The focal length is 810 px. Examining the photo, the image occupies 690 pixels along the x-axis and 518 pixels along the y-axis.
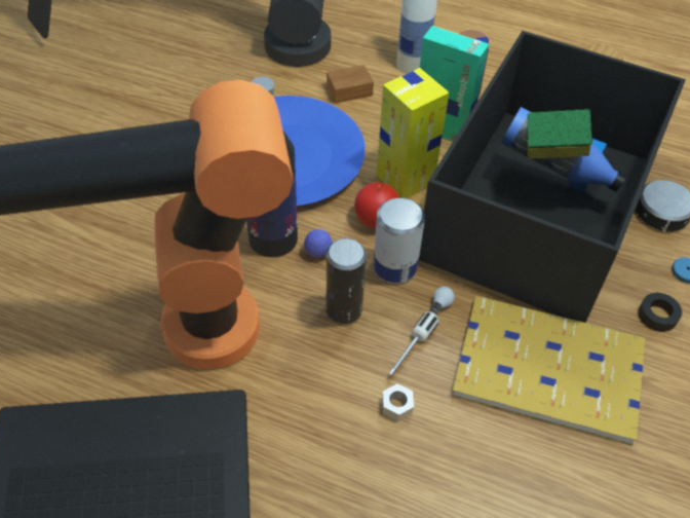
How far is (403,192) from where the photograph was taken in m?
1.291

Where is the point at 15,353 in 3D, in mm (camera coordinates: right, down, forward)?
(-456, 130, 1113)

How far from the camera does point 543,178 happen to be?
134.2cm

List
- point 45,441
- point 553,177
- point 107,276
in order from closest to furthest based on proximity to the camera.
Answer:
1. point 45,441
2. point 107,276
3. point 553,177

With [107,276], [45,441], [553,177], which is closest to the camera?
[45,441]

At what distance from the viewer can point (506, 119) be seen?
1429 millimetres

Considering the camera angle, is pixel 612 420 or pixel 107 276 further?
pixel 107 276

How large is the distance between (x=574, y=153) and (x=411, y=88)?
0.256m

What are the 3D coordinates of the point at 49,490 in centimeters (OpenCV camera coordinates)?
(-36.0, 28.2, 97.9)

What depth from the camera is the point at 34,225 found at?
4.127 feet

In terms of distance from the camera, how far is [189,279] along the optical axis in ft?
3.147

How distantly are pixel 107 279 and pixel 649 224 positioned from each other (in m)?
0.835

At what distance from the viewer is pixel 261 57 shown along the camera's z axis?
153.0cm

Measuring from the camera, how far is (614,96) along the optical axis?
4.315ft

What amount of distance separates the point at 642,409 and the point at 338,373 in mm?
404

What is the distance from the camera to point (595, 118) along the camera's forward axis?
1.363 metres

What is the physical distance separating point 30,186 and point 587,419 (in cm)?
73.9

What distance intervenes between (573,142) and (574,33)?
1.691 ft

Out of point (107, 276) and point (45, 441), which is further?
point (107, 276)

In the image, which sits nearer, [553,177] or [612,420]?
[612,420]

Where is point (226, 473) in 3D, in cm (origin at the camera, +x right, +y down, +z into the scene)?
(-14.7, 26.5, 100.0)

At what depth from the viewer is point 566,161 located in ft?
4.049

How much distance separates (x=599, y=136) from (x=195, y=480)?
87.0cm
